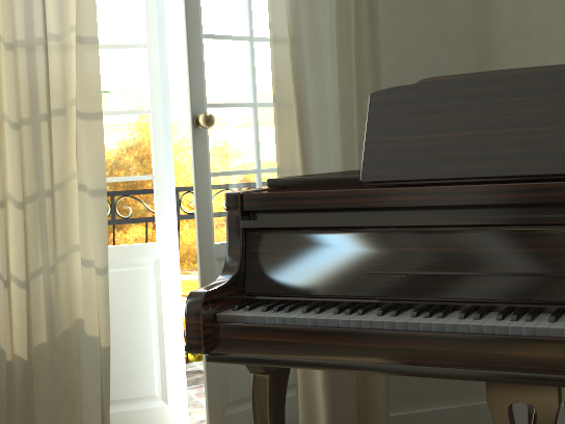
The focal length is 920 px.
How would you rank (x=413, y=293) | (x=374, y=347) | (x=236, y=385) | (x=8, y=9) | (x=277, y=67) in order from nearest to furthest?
1. (x=374, y=347)
2. (x=413, y=293)
3. (x=8, y=9)
4. (x=277, y=67)
5. (x=236, y=385)

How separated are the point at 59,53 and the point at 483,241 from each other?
1855 millimetres

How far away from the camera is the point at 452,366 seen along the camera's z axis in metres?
2.14

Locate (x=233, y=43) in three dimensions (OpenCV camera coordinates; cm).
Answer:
(-21, -73, 394)

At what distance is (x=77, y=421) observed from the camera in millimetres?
3562

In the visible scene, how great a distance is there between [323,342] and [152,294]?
1.90 metres

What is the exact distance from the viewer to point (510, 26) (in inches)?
163

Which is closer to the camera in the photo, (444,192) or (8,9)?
(444,192)

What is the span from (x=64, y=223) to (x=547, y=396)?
6.13 ft

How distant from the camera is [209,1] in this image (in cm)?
384

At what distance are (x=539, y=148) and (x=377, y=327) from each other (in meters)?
0.59

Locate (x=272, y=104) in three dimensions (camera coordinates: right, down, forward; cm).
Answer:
(-4, -48, 410)

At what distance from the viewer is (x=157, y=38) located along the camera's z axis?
400cm

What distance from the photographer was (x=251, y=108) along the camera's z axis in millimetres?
4015

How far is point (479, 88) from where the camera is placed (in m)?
2.43

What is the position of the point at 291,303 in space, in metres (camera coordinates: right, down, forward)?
(0.02, 0.24, 2.48)

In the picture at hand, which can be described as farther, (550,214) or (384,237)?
(384,237)

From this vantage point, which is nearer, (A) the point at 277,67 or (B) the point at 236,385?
(A) the point at 277,67

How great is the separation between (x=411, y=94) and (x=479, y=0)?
6.15 feet

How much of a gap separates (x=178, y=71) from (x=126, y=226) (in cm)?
737

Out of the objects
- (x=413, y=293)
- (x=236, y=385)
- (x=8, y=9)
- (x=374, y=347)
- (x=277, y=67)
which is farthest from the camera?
(x=236, y=385)

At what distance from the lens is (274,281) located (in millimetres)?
2532

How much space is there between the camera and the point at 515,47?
13.6 ft
